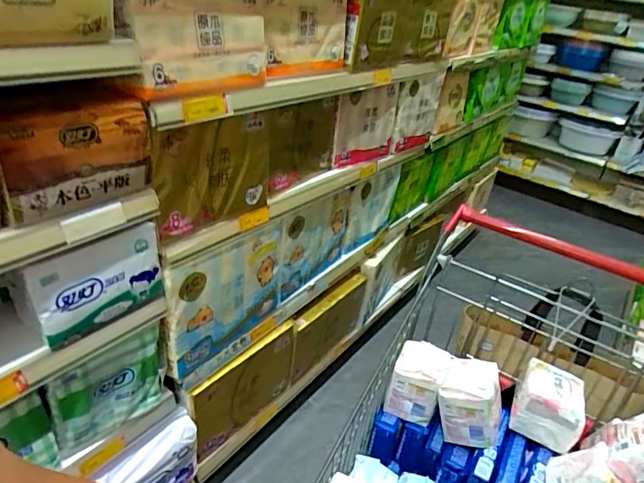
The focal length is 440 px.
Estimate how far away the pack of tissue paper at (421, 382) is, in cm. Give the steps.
Edges: (429, 342), (404, 420)
Physical span ≈ 15.6 cm
Span in the image = √((429 − 404)² + (420 − 342)²) = 82 px
Depth = focal length × physical span / span in the image = 440 × 15.6 / 82 = 83.7 cm
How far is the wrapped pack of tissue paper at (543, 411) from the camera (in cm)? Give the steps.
Edges: (515, 390), (585, 424)
Physical span ≈ 13.7 cm
Span in the image = √((585 − 515)² + (424 − 390)²) = 78 px
Depth = focal length × physical span / span in the image = 440 × 13.7 / 78 = 77.3 cm
